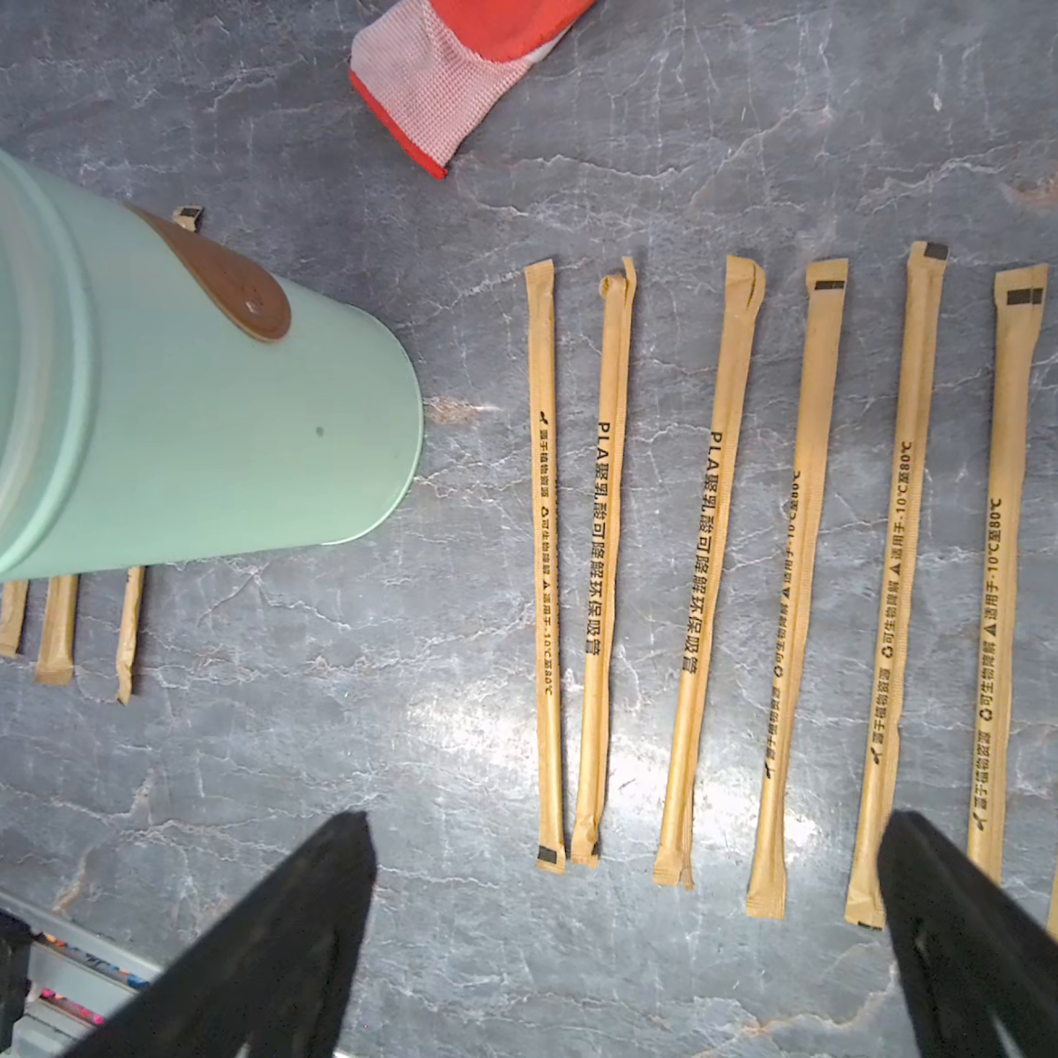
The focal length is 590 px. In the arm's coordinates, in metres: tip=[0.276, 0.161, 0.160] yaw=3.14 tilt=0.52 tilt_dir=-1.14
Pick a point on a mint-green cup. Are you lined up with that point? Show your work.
Mint-green cup: pixel (30, 413)
Going straight down, the gripper lands at: (707, 654)
Error right in the picture ~ -0.129 m
Error up in the picture ~ 0.070 m
Picture right, in the arm's axes = (cos(yaw), sin(yaw)) = (cos(3.14), sin(3.14)) = (-1.000, 0.002)
Picture up, in the arm's axes = (-sin(yaw), cos(yaw)) = (-0.002, -1.000)
Move = error right * picture right + error up * picture up = -0.129 * (-1.000, 0.002) + 0.070 * (-0.002, -1.000) = (0.129, -0.070) m
Target = tip + move = (0.276, 0.161) + (0.129, -0.070) = (0.405, 0.091) m
Length of the move = sqrt(0.129**2 + (-0.070)**2) = 0.147 m
Lined up (within 0.02 m)? 0.147 >= 0.02, so no
